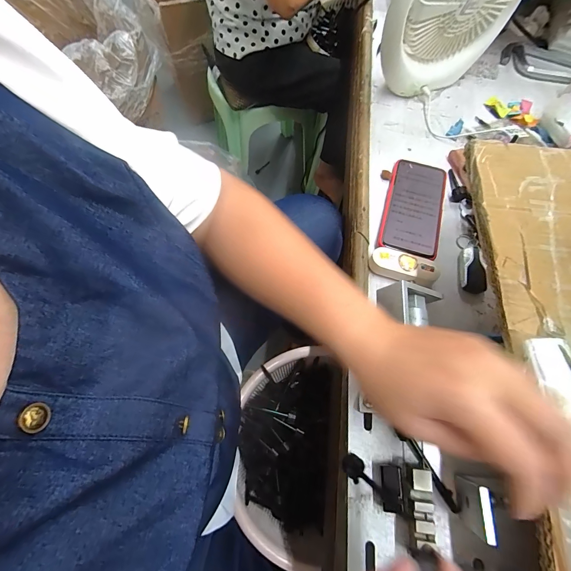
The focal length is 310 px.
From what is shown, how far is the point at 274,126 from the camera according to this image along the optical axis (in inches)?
55.62

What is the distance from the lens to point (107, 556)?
0.17 meters

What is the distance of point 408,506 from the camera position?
27.0cm

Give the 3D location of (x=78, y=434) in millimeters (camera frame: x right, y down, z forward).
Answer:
(-114, 82, 170)

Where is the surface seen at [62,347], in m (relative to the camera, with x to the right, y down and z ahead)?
(-0.127, 0.035, 0.176)

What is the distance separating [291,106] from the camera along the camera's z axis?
84.8cm

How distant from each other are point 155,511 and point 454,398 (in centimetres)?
18.9

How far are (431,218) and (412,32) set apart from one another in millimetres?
273

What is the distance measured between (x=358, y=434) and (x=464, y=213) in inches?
13.43

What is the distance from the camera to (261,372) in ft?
1.74

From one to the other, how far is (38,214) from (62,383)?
9.4 cm

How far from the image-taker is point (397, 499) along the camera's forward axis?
0.905ft

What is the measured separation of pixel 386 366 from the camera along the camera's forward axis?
206mm

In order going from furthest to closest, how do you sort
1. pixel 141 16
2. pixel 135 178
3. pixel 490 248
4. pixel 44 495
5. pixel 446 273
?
pixel 141 16 → pixel 446 273 → pixel 490 248 → pixel 135 178 → pixel 44 495

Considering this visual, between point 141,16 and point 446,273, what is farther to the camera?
point 141,16

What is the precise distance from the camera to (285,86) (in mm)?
773

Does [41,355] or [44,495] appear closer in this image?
[44,495]

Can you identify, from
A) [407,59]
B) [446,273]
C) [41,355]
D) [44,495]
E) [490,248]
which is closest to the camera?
[44,495]

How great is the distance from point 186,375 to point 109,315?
67 millimetres

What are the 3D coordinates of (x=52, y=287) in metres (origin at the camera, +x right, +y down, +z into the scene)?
(-0.132, 0.001, 0.175)

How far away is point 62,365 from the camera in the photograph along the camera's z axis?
0.574ft

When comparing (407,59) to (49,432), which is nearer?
(49,432)

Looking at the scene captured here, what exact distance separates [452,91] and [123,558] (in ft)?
2.35
